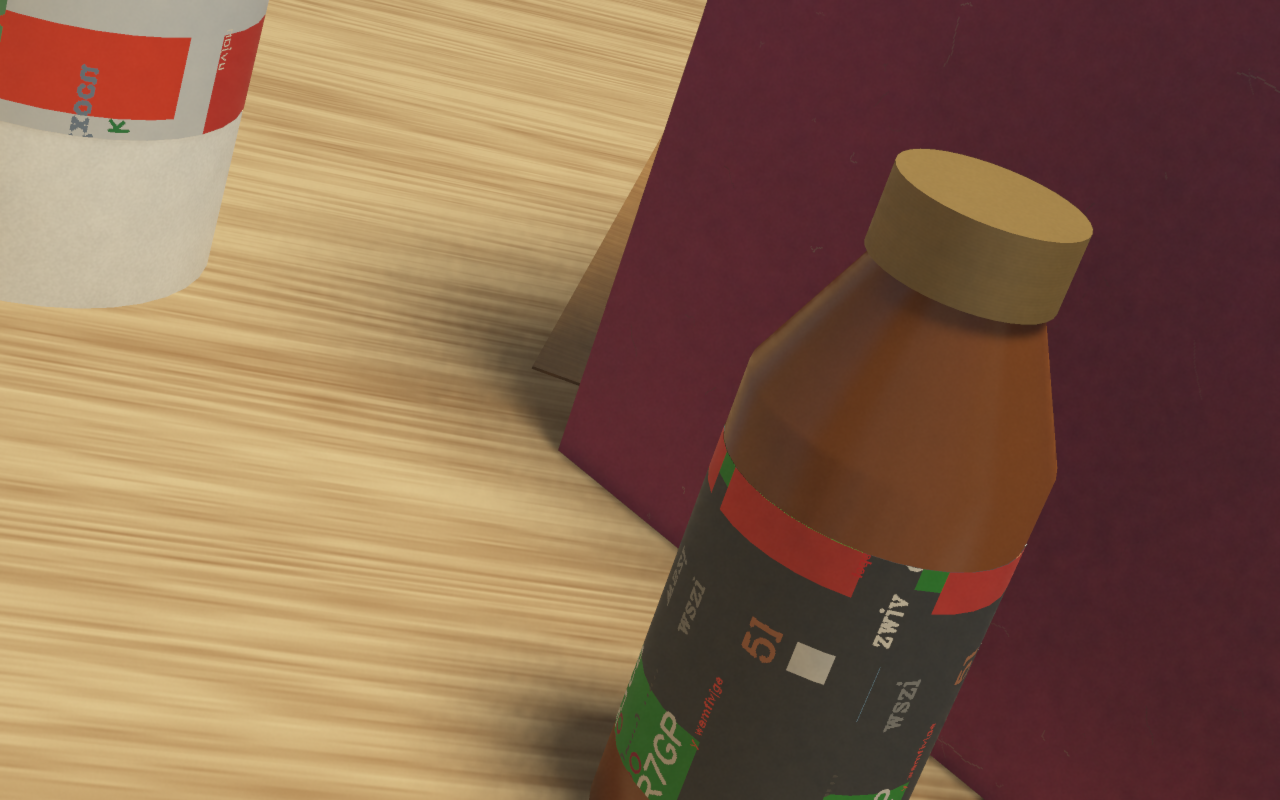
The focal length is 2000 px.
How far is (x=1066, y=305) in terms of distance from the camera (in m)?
0.35

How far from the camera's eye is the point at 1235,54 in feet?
1.05

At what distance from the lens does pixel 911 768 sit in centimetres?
31.2

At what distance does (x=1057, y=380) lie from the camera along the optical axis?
1.146 feet

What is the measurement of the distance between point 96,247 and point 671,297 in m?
0.12

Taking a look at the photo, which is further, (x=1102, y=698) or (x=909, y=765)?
(x=1102, y=698)

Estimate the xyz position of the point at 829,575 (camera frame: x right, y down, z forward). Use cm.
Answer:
(2.7, 2.5, 28.8)

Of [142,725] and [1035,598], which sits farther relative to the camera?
[1035,598]

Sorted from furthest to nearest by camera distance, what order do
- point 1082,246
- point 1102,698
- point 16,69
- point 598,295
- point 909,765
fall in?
1. point 598,295
2. point 16,69
3. point 1102,698
4. point 909,765
5. point 1082,246

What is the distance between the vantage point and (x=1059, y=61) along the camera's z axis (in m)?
0.34

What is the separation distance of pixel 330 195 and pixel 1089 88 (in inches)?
9.70

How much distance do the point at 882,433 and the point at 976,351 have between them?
18 millimetres

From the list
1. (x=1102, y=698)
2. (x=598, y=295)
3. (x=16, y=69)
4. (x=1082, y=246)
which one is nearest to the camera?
(x=1082, y=246)

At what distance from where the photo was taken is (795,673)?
0.970 ft

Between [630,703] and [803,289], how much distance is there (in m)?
0.10

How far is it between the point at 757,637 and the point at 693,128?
0.453 ft

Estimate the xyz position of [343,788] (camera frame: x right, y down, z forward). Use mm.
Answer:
(-47, 62, 319)

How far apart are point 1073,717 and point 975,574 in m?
0.08

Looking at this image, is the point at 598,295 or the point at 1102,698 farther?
the point at 598,295

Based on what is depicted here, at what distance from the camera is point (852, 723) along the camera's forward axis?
0.30 m

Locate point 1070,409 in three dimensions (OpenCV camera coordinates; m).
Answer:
(0.075, 0.002, 0.348)

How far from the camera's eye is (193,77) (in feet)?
1.38

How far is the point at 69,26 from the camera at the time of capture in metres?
0.40
